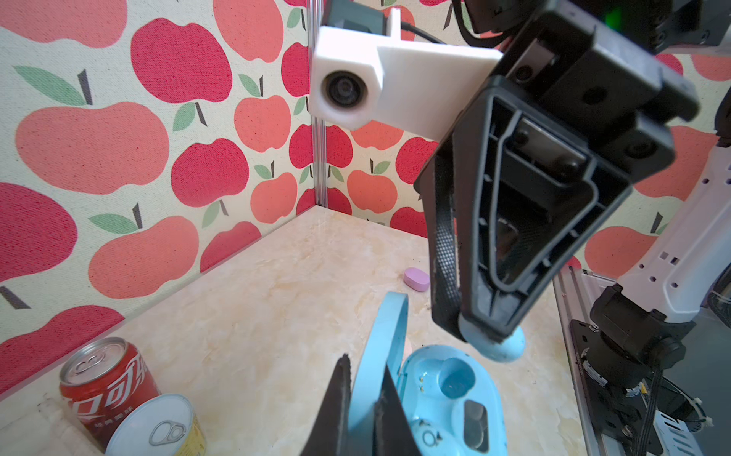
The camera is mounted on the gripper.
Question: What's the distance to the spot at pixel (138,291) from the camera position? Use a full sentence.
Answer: The camera is separated from the spot at pixel (138,291) by 49.6 centimetres.

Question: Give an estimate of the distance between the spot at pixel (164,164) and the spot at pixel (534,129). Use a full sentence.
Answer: Between the spot at pixel (164,164) and the spot at pixel (534,129), the distance is 61.0 centimetres.

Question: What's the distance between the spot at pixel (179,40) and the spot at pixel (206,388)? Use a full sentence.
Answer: distance from the spot at pixel (179,40) to the spot at pixel (206,388) is roughly 57.0 centimetres

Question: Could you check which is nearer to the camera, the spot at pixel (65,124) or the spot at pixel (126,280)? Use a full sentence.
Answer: Measured from the camera, the closer of the spot at pixel (65,124) and the spot at pixel (126,280) is the spot at pixel (65,124).

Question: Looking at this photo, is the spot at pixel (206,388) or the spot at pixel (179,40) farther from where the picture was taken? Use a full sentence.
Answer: As for the spot at pixel (206,388) and the spot at pixel (179,40), the farther away is the spot at pixel (179,40).

